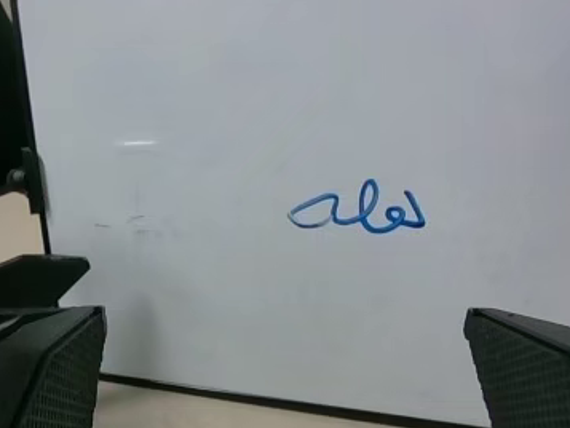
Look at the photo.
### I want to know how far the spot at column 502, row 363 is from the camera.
Maybe 3.7 in.

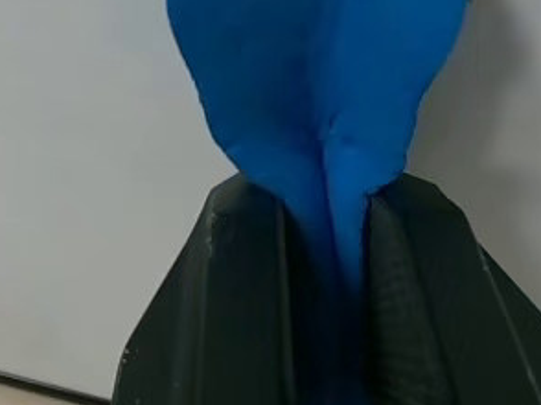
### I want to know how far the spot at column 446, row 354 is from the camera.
Maybe 2.6 in.

